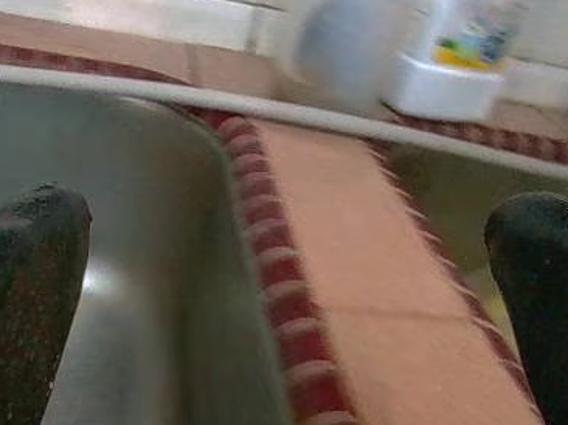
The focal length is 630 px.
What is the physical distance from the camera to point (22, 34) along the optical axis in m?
0.38

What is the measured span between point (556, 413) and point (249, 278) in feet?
0.56

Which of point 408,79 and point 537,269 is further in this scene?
point 408,79

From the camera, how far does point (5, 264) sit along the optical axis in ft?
0.23

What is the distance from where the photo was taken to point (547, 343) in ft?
0.29

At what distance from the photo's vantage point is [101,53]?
0.38m

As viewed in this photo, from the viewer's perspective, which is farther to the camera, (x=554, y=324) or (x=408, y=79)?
(x=408, y=79)

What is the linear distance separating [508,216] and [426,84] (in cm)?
32.0

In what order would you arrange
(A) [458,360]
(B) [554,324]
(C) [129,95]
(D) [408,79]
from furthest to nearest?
(D) [408,79], (C) [129,95], (A) [458,360], (B) [554,324]

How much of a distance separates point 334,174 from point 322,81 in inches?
2.62

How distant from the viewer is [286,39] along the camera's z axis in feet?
1.14

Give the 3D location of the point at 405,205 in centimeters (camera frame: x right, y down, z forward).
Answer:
(5.9, -0.4, 31.1)

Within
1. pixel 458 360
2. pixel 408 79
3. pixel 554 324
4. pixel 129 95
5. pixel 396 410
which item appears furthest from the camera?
pixel 408 79

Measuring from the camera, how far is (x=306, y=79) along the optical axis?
35.2cm

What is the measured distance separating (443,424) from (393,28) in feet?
0.77

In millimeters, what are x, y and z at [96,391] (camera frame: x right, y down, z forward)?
(-108, 103, 357)

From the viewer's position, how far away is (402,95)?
1.330 feet

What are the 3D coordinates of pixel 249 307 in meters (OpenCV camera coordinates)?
(-0.014, 0.037, 0.244)

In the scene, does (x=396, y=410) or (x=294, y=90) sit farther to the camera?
(x=294, y=90)

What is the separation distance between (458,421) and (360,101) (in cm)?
21.5

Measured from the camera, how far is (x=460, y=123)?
0.43 meters

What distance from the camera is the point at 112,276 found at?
39.5 cm
